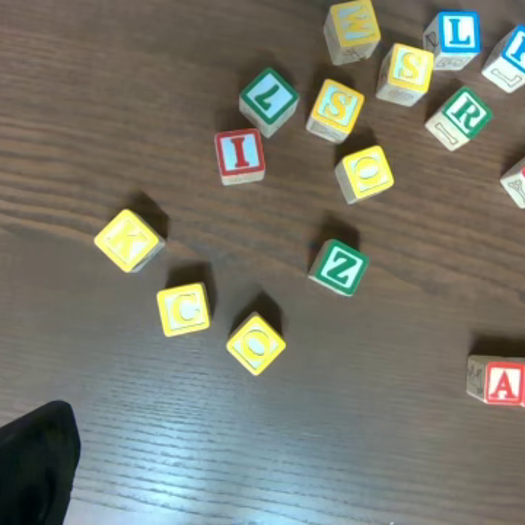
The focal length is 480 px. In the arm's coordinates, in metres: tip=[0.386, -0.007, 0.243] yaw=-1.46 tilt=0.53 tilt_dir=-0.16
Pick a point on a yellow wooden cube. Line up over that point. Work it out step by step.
Yellow wooden cube: pixel (254, 344)
Spot straight below the gripper: (252, 330)
Gap right in the image ≈ 0.001 m
Gap up in the image ≈ -0.010 m
Image right, in the arm's axes = (cos(yaw), sin(yaw)) = (cos(-1.46), sin(-1.46)) = (0.111, -0.994)
Image up, in the arm's axes = (-sin(yaw), cos(yaw)) = (0.994, 0.111)
Move = gap right × image right + gap up × image up = 0.001 × (0.111, -0.994) + (-0.010) × (0.994, 0.111) = (-0.010, -0.002) m
Goal = tip + move = (0.386, -0.007) + (-0.010, -0.002) = (0.376, -0.009) m
Length of the move = √((-0.010)² + (-0.002)²) = 0.010 m
Lined up before moving (within 0.02 m)? 0.010 < 0.02, so yes
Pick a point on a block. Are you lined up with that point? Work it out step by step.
Block: pixel (129, 241)
Spot straight below the gripper: (252, 330)
Gap right in the image ≈ -0.080 m
Gap up in the image ≈ 0.057 m
Image right, in the arm's axes = (cos(yaw), sin(yaw)) = (cos(-1.46), sin(-1.46)) = (0.111, -0.994)
Image up, in the arm's axes = (-sin(yaw), cos(yaw)) = (0.994, 0.111)
Move = gap right × image right + gap up × image up = -0.080 × (0.111, -0.994) + 0.057 × (0.994, 0.111) = (0.048, 0.086) m
Goal = tip + move = (0.386, -0.007) + (0.048, 0.086) = (0.434, 0.079) m
Length of the move = √(0.048² + 0.086²) = 0.098 m
Lined up (within 0.02 m)? 0.098 ≥ 0.02, so no
